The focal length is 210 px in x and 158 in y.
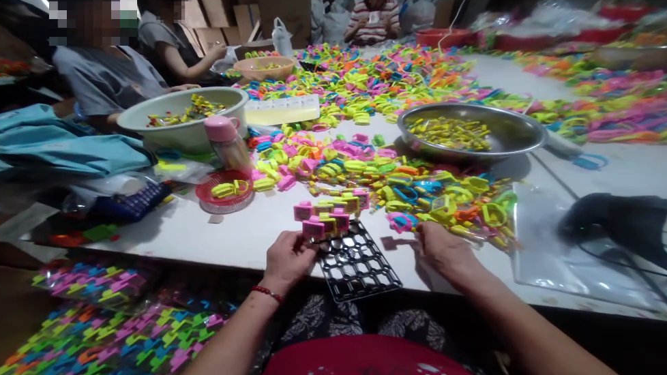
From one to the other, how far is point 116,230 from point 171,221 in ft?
0.379

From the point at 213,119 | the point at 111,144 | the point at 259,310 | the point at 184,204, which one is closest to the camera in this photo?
the point at 259,310

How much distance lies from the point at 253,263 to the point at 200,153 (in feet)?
1.397

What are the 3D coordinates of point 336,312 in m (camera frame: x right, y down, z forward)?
(0.003, 0.311, 0.393)

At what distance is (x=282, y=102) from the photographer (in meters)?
0.855

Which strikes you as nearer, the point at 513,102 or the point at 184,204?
the point at 184,204

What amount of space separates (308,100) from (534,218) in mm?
826

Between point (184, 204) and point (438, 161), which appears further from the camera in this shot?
point (438, 161)

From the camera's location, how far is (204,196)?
518 mm

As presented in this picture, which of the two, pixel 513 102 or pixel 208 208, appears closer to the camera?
pixel 208 208

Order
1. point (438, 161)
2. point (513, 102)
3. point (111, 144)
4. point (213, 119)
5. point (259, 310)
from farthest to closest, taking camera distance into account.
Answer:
point (513, 102) > point (438, 161) > point (213, 119) > point (111, 144) > point (259, 310)

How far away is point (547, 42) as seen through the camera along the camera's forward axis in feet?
4.770

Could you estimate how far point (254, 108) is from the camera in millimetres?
841

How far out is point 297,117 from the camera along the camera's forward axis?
2.616ft

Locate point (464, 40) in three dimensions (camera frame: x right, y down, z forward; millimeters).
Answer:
(872, -1321, 1623)

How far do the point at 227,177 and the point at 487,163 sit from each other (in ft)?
2.271

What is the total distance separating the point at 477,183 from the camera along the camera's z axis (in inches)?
20.49

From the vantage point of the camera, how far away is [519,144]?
2.218 ft

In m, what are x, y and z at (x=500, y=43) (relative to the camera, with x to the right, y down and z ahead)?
(0.993, -1.153, 1.473)

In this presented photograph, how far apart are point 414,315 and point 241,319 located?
313 millimetres

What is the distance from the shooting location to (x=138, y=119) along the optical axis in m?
0.553

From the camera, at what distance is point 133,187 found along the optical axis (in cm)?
35.3

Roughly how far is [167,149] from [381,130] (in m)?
0.694
